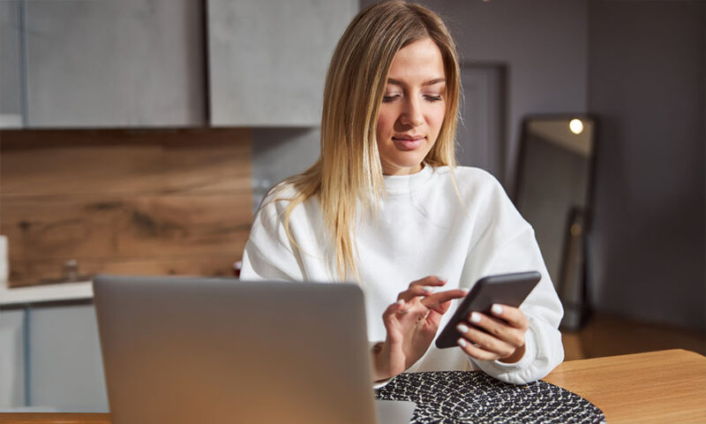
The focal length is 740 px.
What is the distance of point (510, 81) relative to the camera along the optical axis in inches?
218

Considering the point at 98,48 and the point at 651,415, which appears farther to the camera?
the point at 98,48

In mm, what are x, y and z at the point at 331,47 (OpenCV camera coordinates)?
(-86, -658, 2973)

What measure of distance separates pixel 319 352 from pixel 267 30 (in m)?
2.33

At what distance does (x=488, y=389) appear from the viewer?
115 centimetres

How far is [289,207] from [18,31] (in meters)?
1.88

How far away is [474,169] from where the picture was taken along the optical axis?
60.4 inches

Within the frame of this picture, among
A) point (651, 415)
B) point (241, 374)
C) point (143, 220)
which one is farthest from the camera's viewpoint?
point (143, 220)

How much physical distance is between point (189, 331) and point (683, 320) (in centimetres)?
486

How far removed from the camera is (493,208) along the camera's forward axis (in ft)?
4.78

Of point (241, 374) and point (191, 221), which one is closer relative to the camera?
point (241, 374)

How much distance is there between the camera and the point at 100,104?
283cm

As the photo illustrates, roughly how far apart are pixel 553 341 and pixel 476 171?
425mm

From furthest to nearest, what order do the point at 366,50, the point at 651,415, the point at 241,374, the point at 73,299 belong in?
the point at 73,299
the point at 366,50
the point at 651,415
the point at 241,374

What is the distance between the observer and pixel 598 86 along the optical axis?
5.68 meters

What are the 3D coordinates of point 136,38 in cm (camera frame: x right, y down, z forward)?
(-83, -66, 283)

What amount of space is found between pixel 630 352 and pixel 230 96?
291cm

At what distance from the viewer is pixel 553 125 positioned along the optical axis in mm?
5527

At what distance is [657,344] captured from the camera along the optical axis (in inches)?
183

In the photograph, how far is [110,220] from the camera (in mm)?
3184

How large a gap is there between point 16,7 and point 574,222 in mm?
4035

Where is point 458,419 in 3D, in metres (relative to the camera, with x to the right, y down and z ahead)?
(0.14, 0.28, 1.01)

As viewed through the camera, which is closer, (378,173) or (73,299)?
(378,173)
